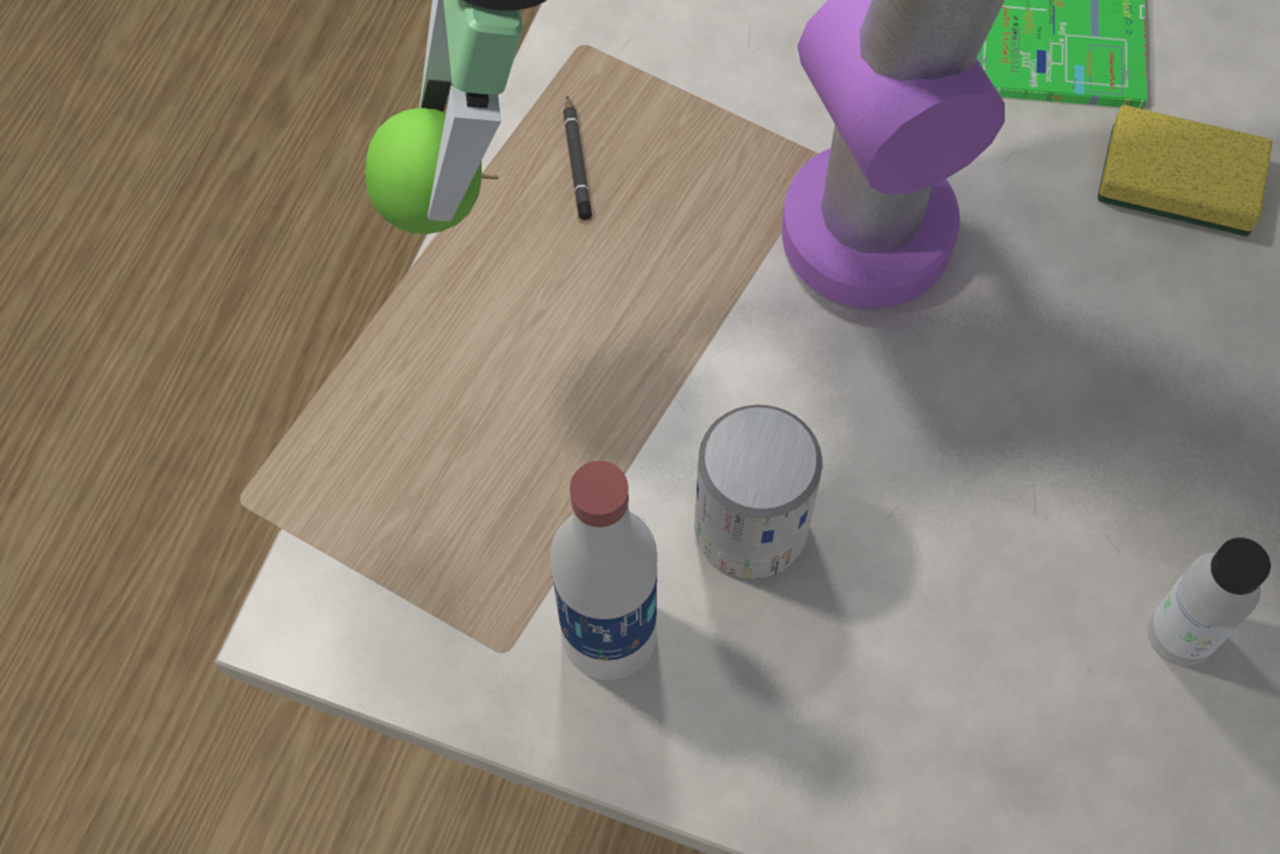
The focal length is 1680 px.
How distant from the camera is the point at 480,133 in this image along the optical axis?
82.2 cm

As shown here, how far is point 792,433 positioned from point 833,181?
0.649 ft

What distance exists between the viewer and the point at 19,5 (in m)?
2.398

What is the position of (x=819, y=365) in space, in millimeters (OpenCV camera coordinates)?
(122, -42, 1148)

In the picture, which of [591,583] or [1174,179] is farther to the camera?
[1174,179]

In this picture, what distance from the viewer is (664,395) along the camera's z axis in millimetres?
1138

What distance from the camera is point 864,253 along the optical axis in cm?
114.5

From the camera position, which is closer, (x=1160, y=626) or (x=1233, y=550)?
(x=1233, y=550)

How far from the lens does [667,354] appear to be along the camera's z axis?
1.152m

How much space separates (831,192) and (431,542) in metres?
0.351

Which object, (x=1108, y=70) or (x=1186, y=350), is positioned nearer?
(x=1186, y=350)

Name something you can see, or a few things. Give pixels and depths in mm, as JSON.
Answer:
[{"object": "sponge", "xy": [1185, 170], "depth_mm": 1184}, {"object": "can", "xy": [756, 490], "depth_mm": 987}]

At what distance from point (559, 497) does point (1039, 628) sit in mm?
319

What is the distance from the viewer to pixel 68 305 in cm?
218.3

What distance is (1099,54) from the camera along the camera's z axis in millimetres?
1248

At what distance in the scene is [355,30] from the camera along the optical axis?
7.793ft

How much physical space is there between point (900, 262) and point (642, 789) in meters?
0.394

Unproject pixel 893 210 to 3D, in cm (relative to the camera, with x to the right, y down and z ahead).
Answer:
(16.5, -14.1, 109.7)
